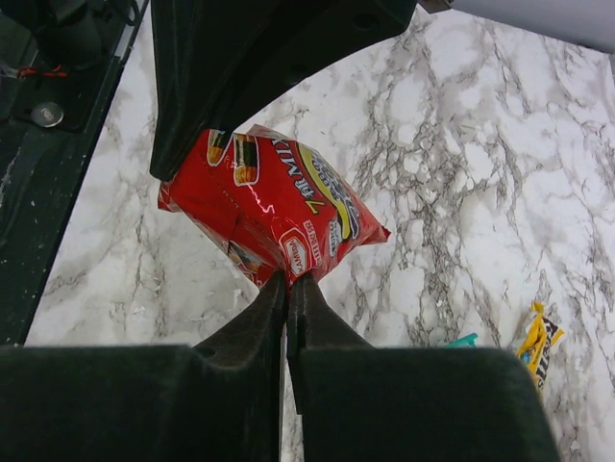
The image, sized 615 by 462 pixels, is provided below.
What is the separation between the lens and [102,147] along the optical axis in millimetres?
402

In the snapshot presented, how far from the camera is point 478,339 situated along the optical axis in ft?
1.37

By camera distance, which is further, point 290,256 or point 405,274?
point 405,274

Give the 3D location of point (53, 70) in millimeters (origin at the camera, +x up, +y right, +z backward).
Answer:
(177, -281, -410)

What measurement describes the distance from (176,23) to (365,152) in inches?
13.72

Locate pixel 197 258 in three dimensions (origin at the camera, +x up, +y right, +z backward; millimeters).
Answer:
(-26, -114, -385)

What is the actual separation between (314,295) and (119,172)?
1.173 ft

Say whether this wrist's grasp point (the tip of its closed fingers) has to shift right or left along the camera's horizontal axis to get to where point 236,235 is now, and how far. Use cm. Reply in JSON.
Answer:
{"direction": "left", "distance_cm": 2.2}

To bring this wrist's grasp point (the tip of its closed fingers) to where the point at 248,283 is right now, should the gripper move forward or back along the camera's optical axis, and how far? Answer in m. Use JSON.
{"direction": "forward", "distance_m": 0.238}

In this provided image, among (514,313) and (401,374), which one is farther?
(514,313)

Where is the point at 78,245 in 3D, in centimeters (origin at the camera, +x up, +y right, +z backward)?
(-1.3, -22.6, -36.7)

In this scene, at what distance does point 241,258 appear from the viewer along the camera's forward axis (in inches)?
6.14

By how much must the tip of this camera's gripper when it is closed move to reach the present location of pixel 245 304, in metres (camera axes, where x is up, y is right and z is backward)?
(-0.054, -0.057, -0.231)

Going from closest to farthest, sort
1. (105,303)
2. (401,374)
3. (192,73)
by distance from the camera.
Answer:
(401,374)
(192,73)
(105,303)

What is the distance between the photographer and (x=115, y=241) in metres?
0.38

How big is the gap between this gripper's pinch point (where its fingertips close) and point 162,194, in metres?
0.07

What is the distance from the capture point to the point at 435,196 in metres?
0.47

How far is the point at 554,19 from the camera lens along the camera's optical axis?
610 millimetres

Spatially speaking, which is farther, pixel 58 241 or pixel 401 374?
pixel 58 241

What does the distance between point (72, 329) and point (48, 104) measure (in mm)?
240

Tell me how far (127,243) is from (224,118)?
0.28m

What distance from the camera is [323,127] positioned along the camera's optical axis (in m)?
0.47

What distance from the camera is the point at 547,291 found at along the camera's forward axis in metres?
0.46

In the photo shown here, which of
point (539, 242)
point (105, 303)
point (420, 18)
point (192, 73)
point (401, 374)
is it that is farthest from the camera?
point (420, 18)

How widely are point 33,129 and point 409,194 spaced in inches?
16.58

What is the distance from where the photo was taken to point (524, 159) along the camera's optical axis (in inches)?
20.22
